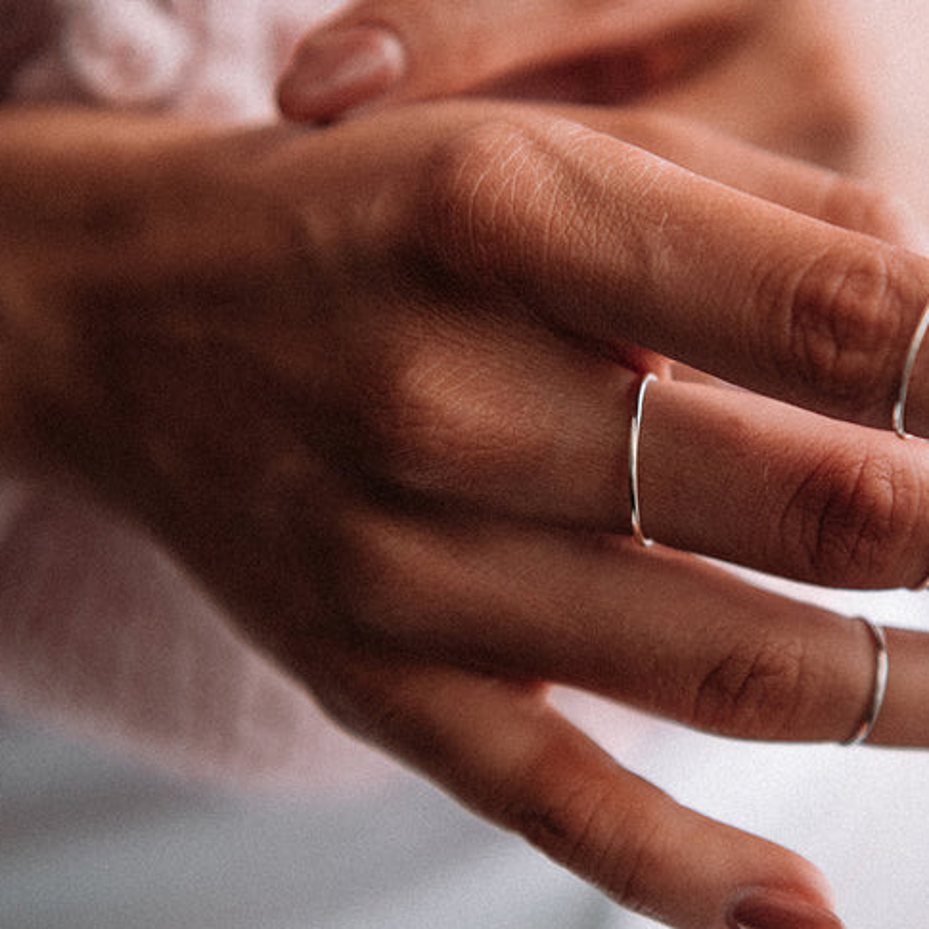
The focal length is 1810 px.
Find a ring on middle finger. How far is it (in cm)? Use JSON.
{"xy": [634, 462], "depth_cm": 19.6}
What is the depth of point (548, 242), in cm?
18.7
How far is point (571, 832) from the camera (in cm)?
20.6
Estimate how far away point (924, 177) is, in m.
0.276
